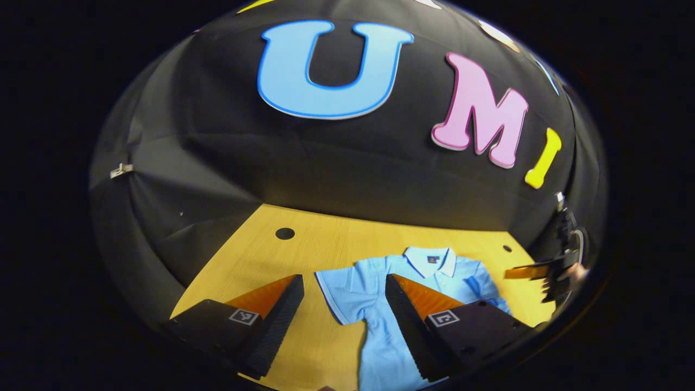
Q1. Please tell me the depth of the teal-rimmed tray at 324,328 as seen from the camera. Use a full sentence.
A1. I can't spot any teal-rimmed tray.

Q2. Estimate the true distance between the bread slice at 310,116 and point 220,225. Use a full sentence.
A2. The camera can't see the bread slice from here.

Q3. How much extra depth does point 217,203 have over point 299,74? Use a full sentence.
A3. The extra depth of point 217,203 over point 299,74 is 8 inches.

